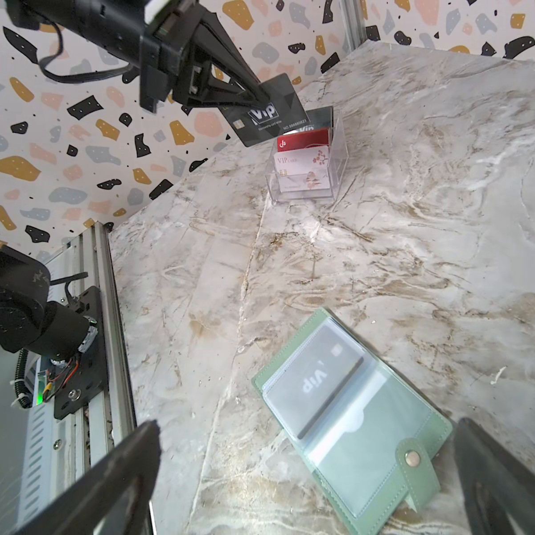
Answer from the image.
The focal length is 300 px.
Query: Does the right half of the photo contain more or less of the card holder at (376, 444) than the left half?
Result: More
Query: Suppose the image is cut down the middle and the two halves trade places. Would the part of the card holder at (376, 444) then sit in the left-hand half?
Result: Yes
